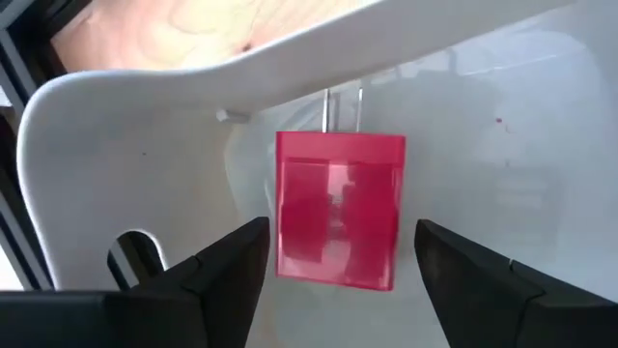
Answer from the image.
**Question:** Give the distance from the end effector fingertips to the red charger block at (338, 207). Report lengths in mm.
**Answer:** The fingertips are 9 millimeters from the red charger block at (338, 207).

